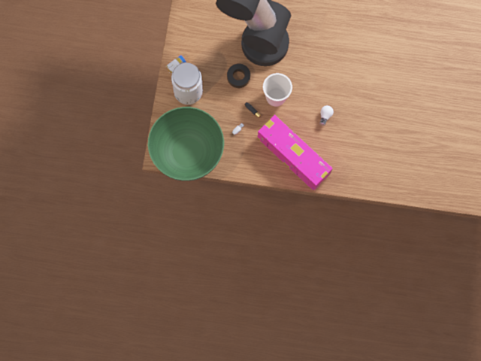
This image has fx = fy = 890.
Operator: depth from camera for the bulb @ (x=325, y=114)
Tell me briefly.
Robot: Depth: 2.32 m.
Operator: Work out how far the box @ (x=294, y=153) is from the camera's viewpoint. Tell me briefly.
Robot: About 2.26 m from the camera.
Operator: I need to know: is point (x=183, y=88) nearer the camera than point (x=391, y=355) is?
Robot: yes
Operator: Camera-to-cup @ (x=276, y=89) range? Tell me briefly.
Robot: That's 2.36 m.
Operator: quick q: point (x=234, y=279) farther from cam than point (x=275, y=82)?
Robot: yes
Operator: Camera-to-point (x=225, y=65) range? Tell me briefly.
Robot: It's 2.38 m away.
